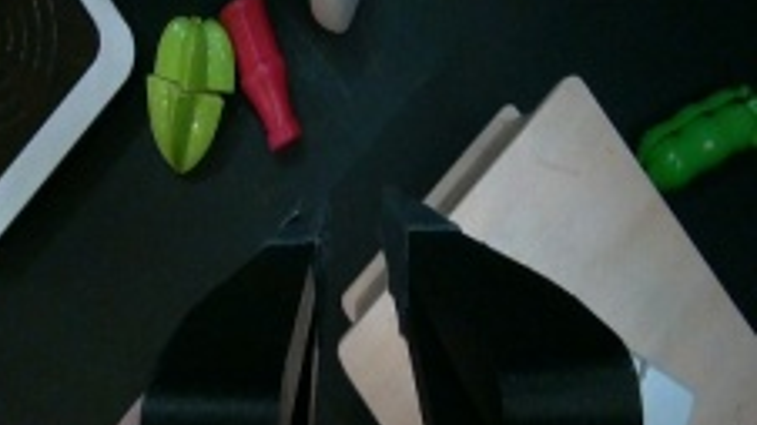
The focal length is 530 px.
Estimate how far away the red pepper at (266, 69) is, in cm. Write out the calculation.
Physical size ≈ 3.2 cm
Opposite edges: (238, 78), (287, 64)
Apparent size = √((287 - 238)² + (78 - 64)²) = 51 px
Depth = focal length × physical size / apparent size = 530 × 3.2 / 51 = 33.3 cm
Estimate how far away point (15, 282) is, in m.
0.362
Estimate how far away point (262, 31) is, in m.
0.337
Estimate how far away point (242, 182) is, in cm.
35.9
